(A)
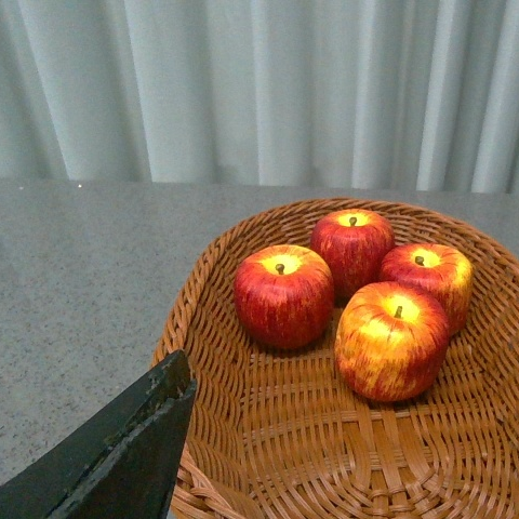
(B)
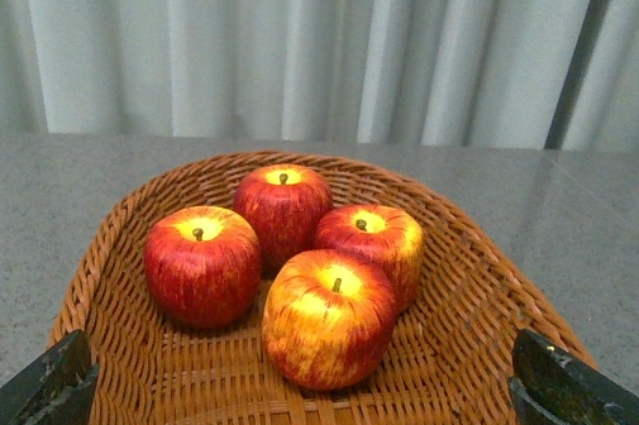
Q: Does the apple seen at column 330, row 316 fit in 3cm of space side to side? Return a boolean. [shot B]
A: false
